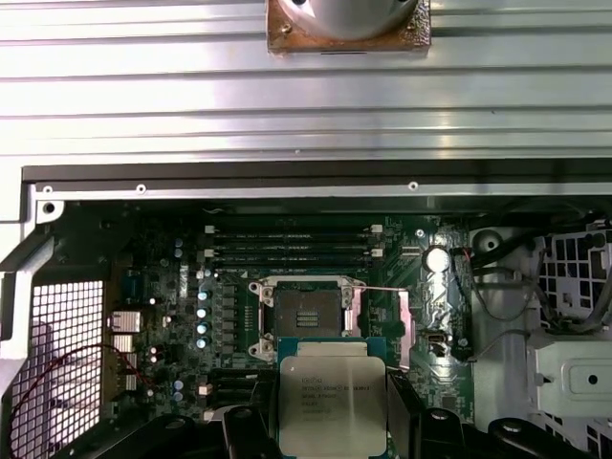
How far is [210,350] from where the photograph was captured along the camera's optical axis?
1.094 ft

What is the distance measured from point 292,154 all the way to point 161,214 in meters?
0.132

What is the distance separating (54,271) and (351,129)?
0.270 meters

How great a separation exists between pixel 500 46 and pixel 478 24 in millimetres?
30

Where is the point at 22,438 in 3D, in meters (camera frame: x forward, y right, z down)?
(0.220, -0.166, 0.120)

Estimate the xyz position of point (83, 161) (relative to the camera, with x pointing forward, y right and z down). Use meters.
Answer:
(0.371, -0.218, -0.073)

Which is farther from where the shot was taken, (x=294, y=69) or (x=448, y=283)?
(x=294, y=69)

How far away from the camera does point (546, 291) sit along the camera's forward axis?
0.322 metres

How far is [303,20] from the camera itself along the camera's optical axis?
1.161ft

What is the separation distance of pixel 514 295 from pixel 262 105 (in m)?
0.295

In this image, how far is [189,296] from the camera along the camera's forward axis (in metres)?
0.338

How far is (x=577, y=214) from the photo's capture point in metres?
0.275

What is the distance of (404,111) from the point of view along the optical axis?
36.3 cm

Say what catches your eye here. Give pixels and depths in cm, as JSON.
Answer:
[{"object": "chip", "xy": [332, 406], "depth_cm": 14.7}, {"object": "socket", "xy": [308, 320], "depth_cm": 33.0}]

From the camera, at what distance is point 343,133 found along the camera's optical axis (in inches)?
14.30

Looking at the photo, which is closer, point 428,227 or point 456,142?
point 428,227

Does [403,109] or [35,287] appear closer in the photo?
[35,287]

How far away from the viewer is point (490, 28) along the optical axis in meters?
0.363
